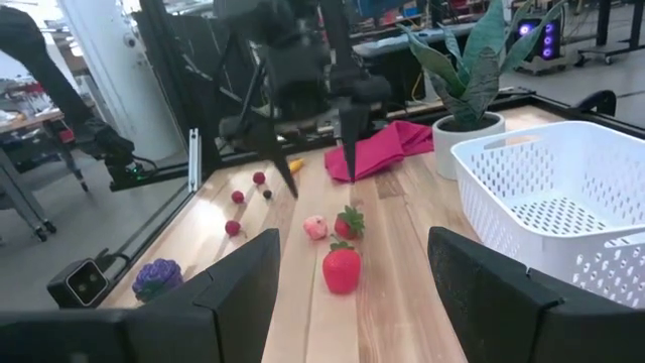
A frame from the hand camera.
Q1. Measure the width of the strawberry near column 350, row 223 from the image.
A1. 3.5 centimetres.

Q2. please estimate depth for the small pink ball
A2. 41.5 centimetres.

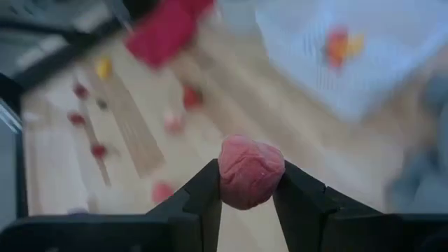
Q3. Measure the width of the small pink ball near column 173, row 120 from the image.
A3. 3.1 centimetres.

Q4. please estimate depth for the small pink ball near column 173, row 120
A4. 34.7 centimetres.

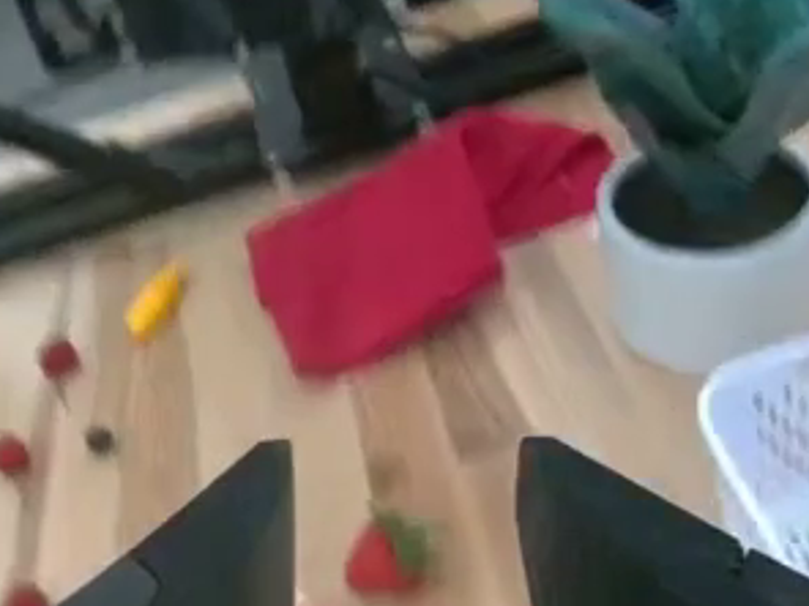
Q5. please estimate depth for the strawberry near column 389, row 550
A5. 37.9 centimetres.

